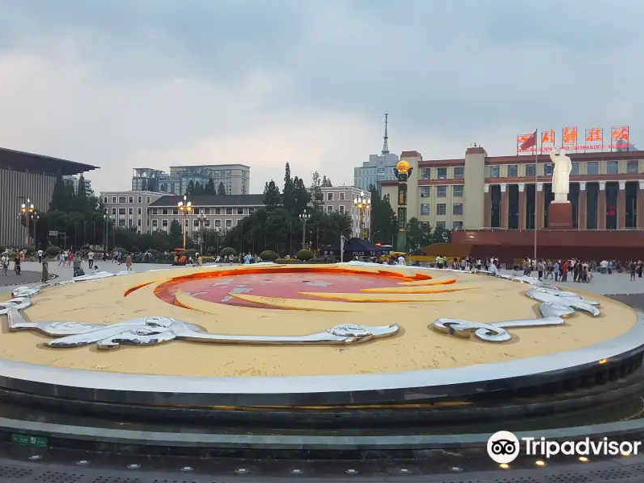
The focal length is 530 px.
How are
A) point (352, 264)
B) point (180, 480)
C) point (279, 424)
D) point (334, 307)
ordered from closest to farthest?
point (180, 480) < point (279, 424) < point (334, 307) < point (352, 264)

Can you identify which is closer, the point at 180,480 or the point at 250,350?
the point at 180,480

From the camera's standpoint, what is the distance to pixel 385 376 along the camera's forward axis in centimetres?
436

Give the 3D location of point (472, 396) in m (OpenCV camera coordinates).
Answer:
(1.29, 1.32, 4.60)

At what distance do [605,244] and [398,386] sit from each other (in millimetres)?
47321

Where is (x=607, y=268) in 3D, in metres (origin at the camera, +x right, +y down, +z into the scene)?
(19.91, 1.89, 37.90)

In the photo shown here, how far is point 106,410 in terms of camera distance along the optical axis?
426 cm

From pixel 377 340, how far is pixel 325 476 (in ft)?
5.63

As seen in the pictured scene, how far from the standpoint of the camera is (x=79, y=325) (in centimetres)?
539

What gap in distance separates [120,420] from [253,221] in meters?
52.4

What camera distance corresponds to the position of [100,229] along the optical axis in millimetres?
73349

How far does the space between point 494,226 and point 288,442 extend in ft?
217

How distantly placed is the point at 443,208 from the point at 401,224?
101 ft

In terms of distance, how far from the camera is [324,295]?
7238 mm

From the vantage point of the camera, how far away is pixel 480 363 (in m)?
4.71

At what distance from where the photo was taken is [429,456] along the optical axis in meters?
3.86

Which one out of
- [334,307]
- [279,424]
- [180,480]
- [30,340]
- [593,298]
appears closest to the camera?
[180,480]

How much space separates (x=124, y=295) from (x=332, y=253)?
34.9 m

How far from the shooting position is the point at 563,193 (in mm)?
45227

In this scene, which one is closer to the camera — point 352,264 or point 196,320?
point 196,320

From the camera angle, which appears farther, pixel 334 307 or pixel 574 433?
pixel 334 307

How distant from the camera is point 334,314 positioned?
6.01 meters

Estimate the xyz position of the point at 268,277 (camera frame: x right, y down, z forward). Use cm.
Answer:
(-104, 70, 1035)
